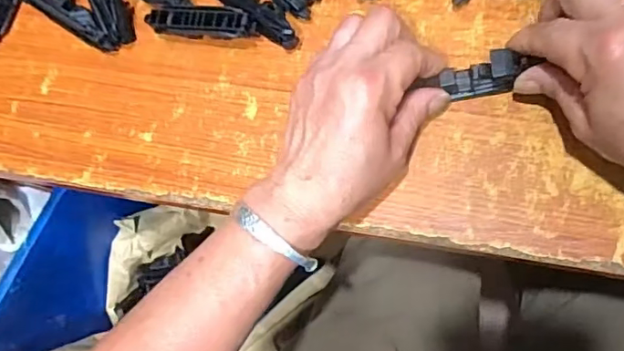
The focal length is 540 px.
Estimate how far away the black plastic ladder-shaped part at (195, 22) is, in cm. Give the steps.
Opposite edges: (145, 21), (255, 23)
True size ≈ 7.6 cm
Apparent size = √((255 - 145)² + (23 - 21)²) = 110 px
Depth = focal length × true size / apparent size = 540 × 7.6 / 110 = 37.3 cm
